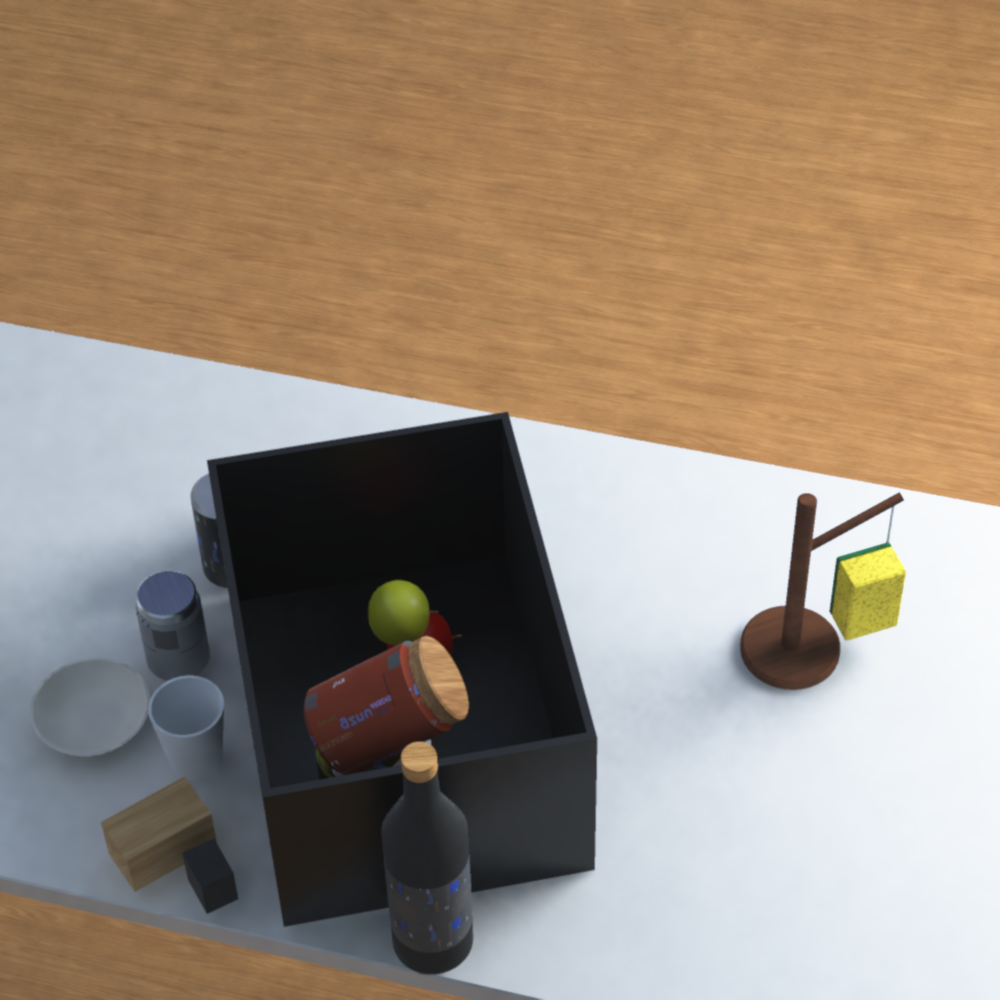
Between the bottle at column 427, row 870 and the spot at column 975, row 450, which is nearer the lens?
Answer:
The bottle at column 427, row 870
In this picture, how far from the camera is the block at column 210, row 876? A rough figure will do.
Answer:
Approx. 8 feet
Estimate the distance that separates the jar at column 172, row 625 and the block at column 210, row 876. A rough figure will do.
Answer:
Approx. 1 foot
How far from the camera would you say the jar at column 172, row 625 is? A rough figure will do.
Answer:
Approx. 8 feet
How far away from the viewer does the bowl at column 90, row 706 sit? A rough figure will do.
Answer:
Approx. 8 feet
